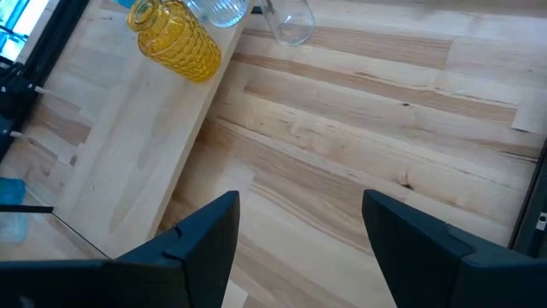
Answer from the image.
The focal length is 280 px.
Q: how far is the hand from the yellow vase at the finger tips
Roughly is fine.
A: 10 in
